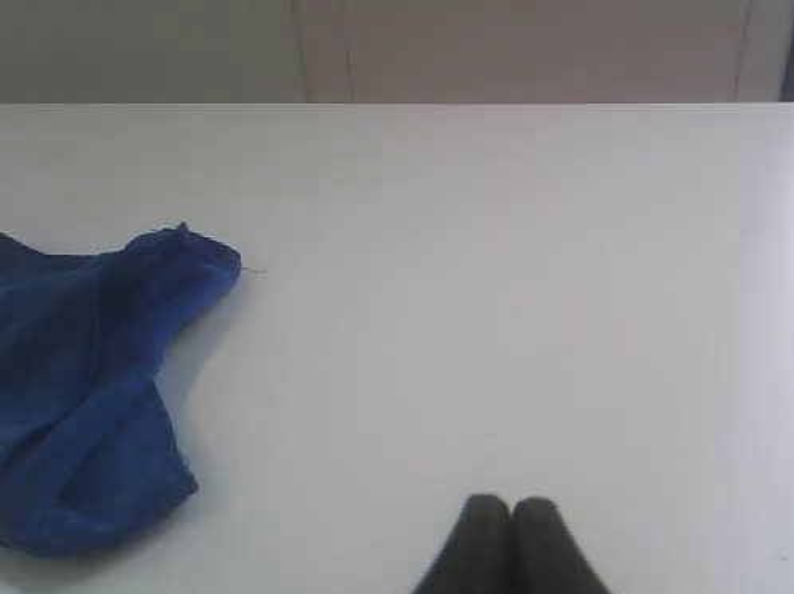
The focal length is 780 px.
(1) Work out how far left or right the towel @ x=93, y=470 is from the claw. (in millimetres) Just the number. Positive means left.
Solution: 171
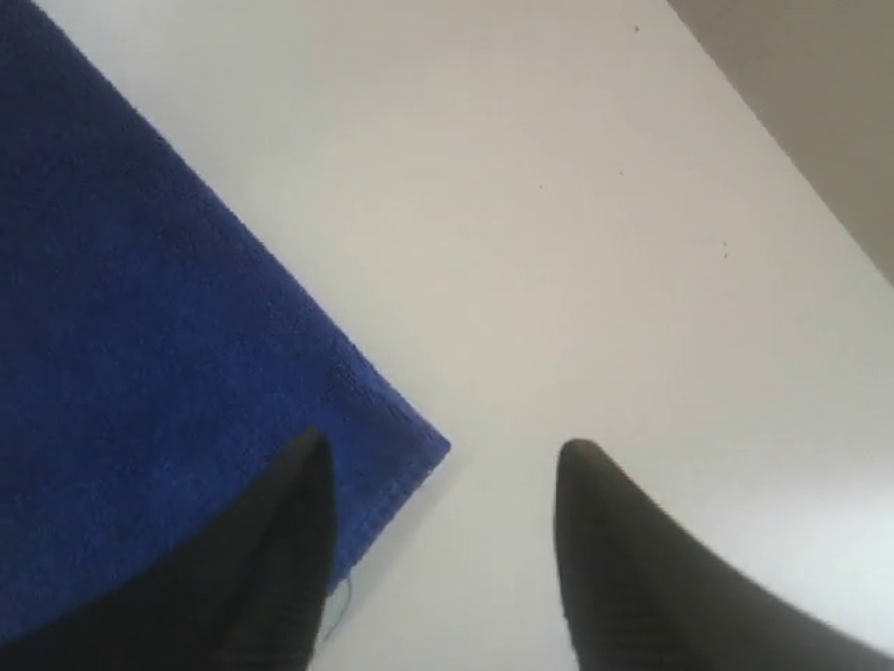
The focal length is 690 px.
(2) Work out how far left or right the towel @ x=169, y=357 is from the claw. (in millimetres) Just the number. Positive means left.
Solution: 71
